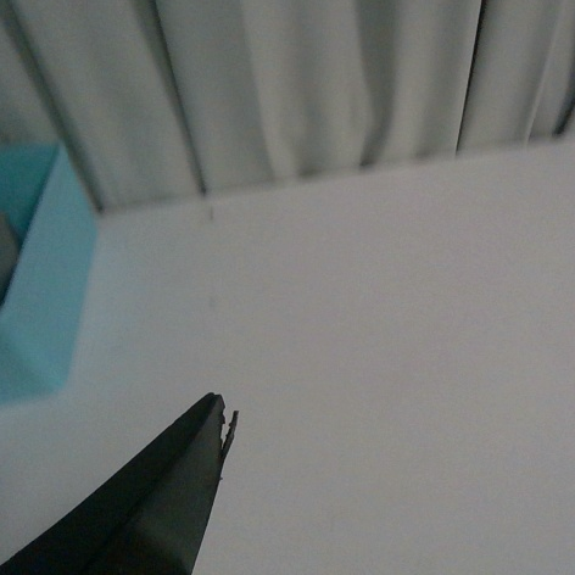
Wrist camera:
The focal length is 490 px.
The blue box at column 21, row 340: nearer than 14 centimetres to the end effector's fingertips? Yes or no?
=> No.
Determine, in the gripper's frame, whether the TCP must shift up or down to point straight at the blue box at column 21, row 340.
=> Down.
